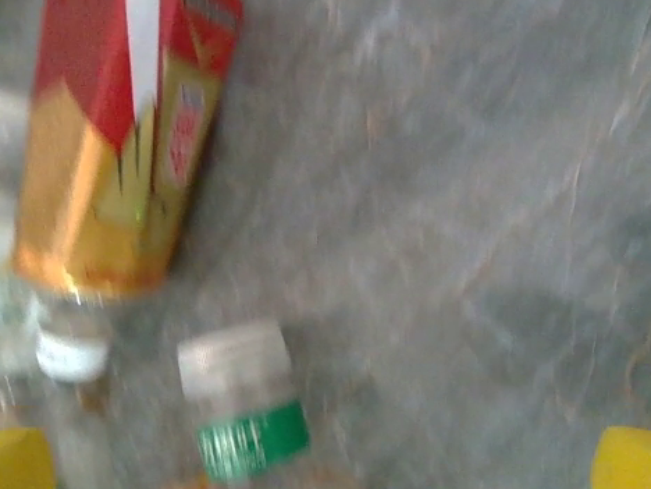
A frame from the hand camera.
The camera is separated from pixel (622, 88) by 0.165 m.
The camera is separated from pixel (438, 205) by 0.195 m.
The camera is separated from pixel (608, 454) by 0.089 m.
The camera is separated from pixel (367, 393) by 0.209 m.
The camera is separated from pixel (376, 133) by 0.208 m.
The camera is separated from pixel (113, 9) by 0.194 m.
